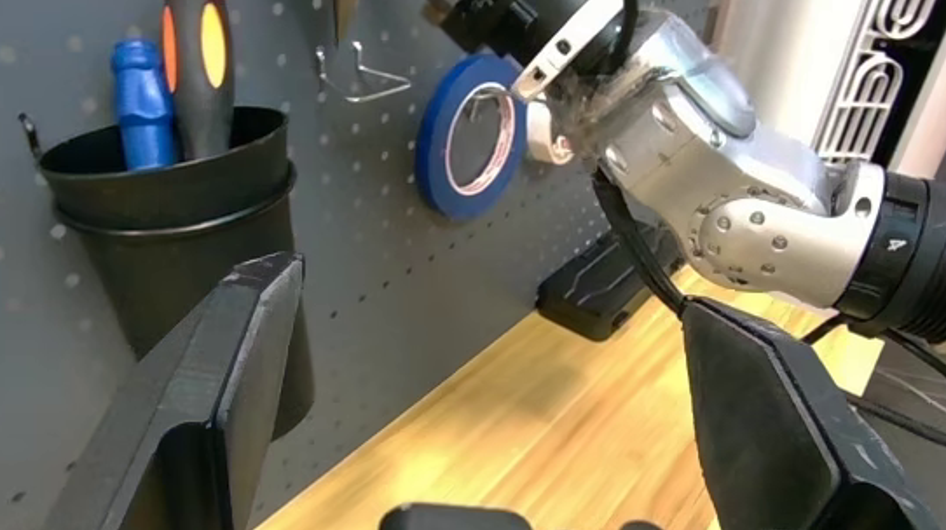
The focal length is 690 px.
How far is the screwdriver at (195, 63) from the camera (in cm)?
26.4
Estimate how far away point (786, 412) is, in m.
0.092
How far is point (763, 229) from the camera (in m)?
0.262
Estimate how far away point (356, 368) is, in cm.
44.9
